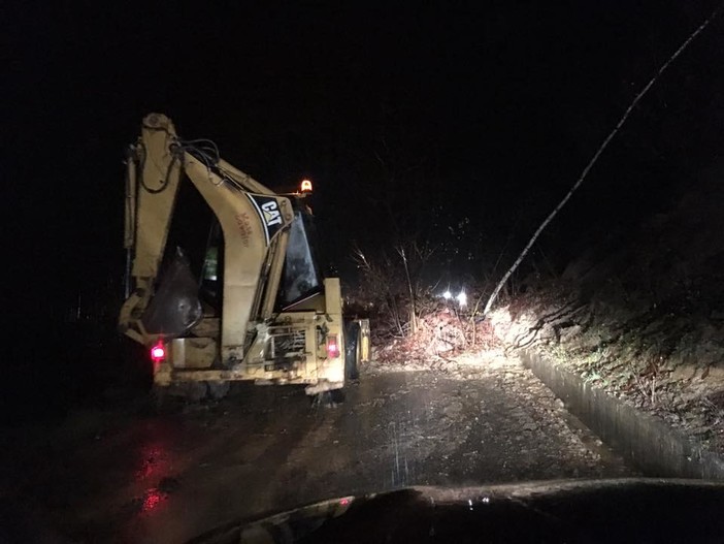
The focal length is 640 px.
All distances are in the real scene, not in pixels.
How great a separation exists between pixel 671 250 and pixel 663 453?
6.20m

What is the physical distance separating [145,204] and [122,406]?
3.19m

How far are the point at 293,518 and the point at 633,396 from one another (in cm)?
508

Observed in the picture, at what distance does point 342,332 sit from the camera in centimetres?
942

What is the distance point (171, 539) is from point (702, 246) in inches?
367

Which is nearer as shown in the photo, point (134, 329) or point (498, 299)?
point (134, 329)

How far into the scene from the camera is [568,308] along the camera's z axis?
12945mm

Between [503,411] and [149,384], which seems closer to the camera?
[503,411]

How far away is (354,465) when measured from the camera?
690 centimetres

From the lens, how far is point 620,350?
351 inches

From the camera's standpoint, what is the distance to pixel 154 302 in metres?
8.20

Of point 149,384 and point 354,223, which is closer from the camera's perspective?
point 149,384

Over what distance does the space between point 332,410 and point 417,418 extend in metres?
1.29

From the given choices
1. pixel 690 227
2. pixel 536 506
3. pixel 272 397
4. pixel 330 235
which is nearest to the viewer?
pixel 536 506

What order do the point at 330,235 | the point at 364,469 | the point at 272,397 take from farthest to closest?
the point at 330,235, the point at 272,397, the point at 364,469

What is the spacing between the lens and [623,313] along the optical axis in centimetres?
1033

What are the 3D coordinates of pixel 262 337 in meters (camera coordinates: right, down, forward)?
(-1.35, 0.88, 8.70)

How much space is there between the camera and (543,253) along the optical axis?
17.7 meters

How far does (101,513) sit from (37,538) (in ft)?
1.90

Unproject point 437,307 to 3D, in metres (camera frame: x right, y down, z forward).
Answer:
(1.78, 0.82, 15.05)

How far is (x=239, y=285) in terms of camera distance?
27.5ft

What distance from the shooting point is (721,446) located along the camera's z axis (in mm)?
5539

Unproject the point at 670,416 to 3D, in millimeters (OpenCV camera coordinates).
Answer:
(3067, 1434, 6363)
